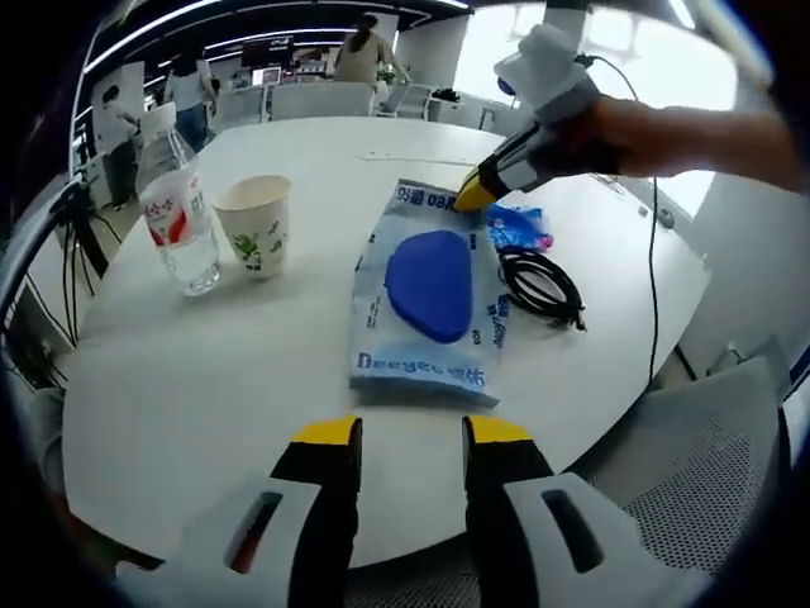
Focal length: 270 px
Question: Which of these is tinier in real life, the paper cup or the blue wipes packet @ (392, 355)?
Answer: paper cup

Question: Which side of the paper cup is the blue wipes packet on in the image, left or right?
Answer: right

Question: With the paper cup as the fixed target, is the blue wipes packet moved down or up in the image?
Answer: up

